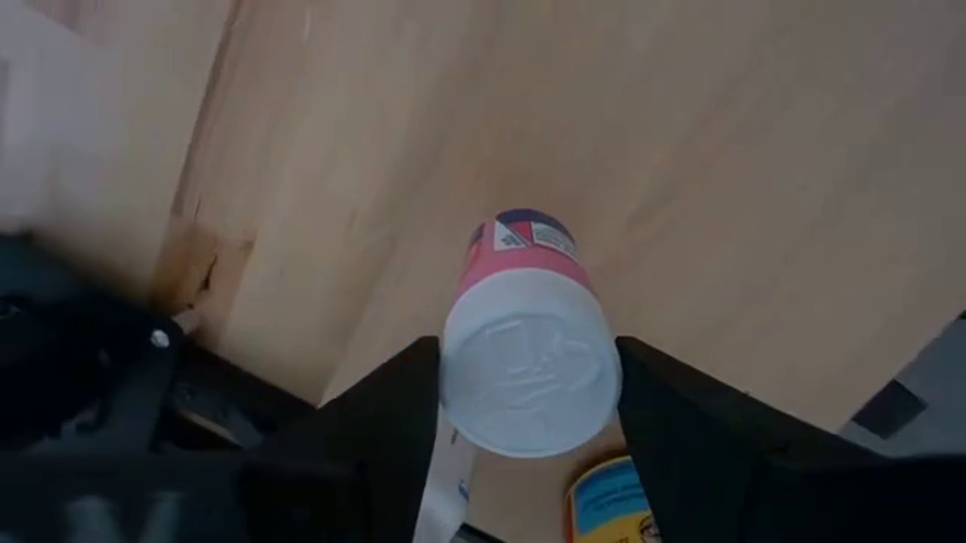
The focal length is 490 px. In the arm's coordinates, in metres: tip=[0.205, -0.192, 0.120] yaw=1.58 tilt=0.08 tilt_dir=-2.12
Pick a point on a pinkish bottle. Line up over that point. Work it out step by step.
Pinkish bottle: at (529, 362)
Where the gripper would land: (531, 361)
Gap right in the image ~ -0.001 m
Gap up in the image ~ 0.007 m
Image right, in the arm's axes = (cos(yaw), sin(yaw)) = (cos(1.58), sin(1.58)) = (-0.009, 1.000)
Image up, in the arm's axes = (-sin(yaw), cos(yaw)) = (-1.000, -0.009)
Move = gap right * image right + gap up * image up = -0.001 * (-0.009, 1.000) + 0.007 * (-1.000, -0.009) = (-0.007, -0.001) m
New position = tip + move = (0.205, -0.192) + (-0.007, -0.001) = (0.198, -0.193) m
Distance to move = sqrt((-0.007)**2 + (-0.001)**2) = 0.007 m
Lined up before the move (within 0.02 m)? 0.007 < 0.02, so yes
